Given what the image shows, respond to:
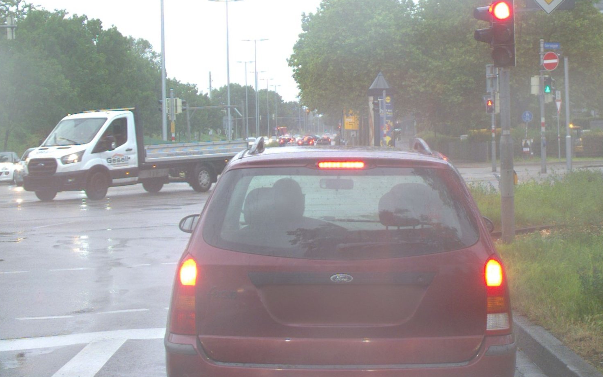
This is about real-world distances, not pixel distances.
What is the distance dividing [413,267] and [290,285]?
550 millimetres

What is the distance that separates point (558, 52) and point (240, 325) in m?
39.6

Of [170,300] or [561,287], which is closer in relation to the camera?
[170,300]

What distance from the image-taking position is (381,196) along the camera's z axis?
613cm

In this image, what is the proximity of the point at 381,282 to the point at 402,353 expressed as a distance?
32 centimetres

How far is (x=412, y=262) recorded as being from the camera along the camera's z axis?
614 centimetres

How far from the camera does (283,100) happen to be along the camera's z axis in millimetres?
6176

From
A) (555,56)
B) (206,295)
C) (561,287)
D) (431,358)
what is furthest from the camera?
(555,56)

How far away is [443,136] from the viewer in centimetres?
612

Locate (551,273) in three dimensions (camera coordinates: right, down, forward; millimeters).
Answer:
(2188, 736, 12213)

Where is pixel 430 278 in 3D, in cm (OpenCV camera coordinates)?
(56, 38, 604)

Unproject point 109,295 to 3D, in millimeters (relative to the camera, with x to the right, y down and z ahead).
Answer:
(-829, 458, 6045)

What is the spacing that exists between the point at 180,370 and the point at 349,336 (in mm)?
750

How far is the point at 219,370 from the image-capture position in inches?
240

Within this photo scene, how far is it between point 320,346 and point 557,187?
1827 centimetres

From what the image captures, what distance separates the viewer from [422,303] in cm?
612

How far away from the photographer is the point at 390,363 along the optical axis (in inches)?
239

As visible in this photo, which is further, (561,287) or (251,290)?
(561,287)

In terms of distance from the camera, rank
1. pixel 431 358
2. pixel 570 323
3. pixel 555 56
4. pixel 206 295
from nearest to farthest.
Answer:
pixel 431 358
pixel 206 295
pixel 570 323
pixel 555 56

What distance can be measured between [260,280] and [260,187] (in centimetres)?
41

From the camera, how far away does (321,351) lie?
6.11m

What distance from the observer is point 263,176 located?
634cm

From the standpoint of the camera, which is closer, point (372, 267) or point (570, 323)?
point (372, 267)
